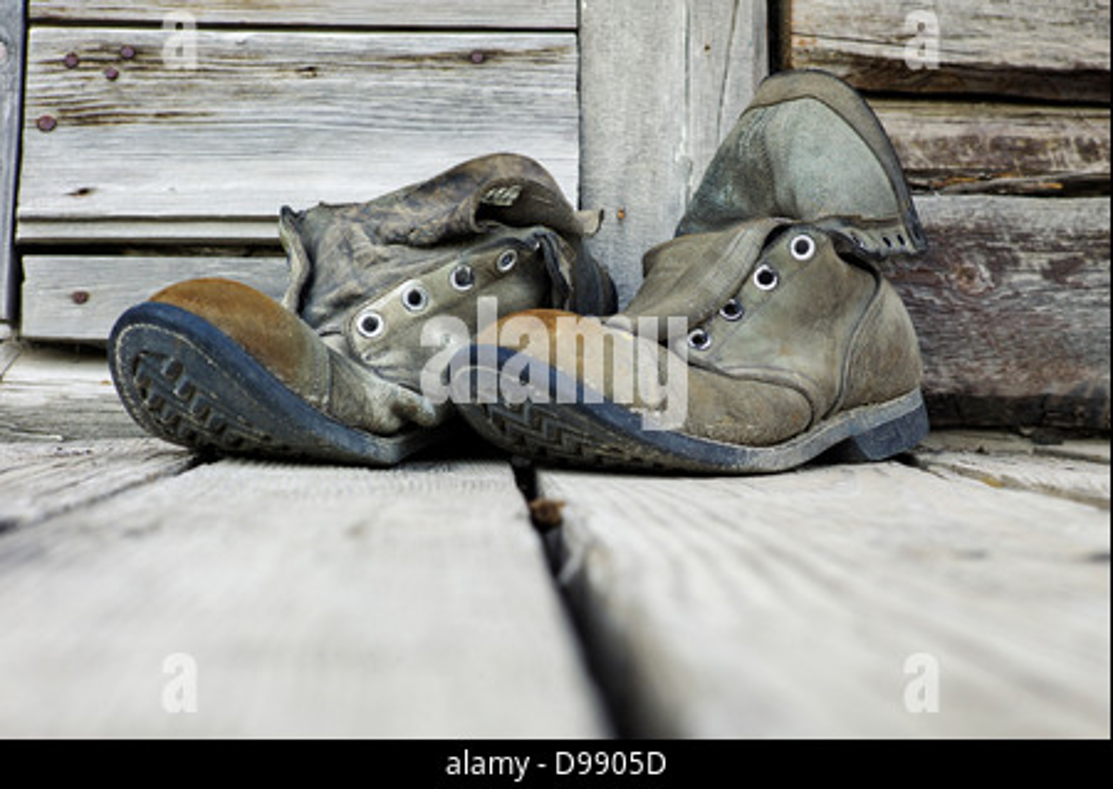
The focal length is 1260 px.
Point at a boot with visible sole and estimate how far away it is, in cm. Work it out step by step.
Pixel: (357, 320)
Endpoints: (134, 414), (589, 216)
Apparent size = √((589 − 134)² + (414 − 216)²) = 496 px
Physical size ≈ 29.5 cm
Depth = focal length × physical size ÷ apparent size = 1260 × 29.5 ÷ 496 = 74.9 cm
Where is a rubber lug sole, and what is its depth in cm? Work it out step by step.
Pixel: (656, 451)
Endpoints: (458, 406), (913, 446)
Apparent size = √((913 − 458)² + (446 − 406)²) = 457 px
Physical size ≈ 23.8 cm
Depth = focal length × physical size ÷ apparent size = 1260 × 23.8 ÷ 457 = 65.6 cm
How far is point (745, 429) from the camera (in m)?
0.69
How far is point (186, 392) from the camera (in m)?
0.66
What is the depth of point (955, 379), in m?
0.89
